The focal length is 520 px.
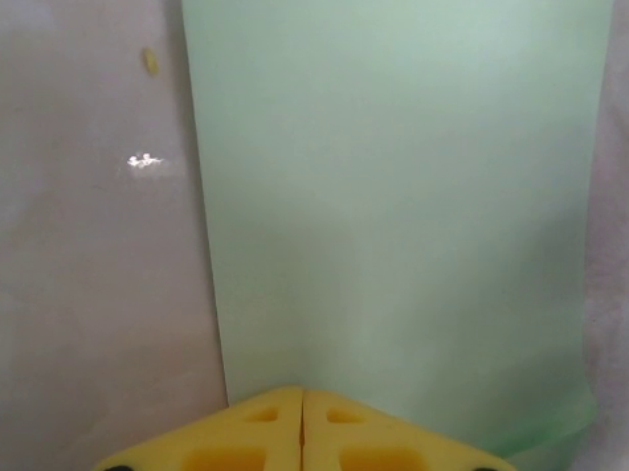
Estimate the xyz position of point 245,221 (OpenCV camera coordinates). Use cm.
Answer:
(-1.1, -0.2, 8.4)

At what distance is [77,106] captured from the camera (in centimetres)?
6.8

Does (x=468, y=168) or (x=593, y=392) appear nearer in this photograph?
(x=468, y=168)

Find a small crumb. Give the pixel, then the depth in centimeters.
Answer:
(152, 62), 7.2 centimeters

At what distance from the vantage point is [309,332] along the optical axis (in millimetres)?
94

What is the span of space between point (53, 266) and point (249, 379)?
0.037 metres

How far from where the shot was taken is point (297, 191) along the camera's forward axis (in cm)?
8.8

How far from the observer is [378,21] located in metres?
0.089

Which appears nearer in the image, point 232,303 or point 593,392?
point 232,303

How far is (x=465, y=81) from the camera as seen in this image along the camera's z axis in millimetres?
102

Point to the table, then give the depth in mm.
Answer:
(29,299), 70 mm

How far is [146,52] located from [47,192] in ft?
0.077

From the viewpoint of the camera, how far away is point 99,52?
68mm

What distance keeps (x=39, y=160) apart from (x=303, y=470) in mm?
53

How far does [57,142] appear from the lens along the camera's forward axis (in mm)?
68

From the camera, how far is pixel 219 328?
85 mm

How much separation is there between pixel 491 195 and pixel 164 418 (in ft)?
0.255

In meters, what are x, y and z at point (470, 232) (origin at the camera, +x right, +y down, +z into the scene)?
(0.033, -0.001, 0.110)

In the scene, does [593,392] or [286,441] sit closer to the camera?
[286,441]
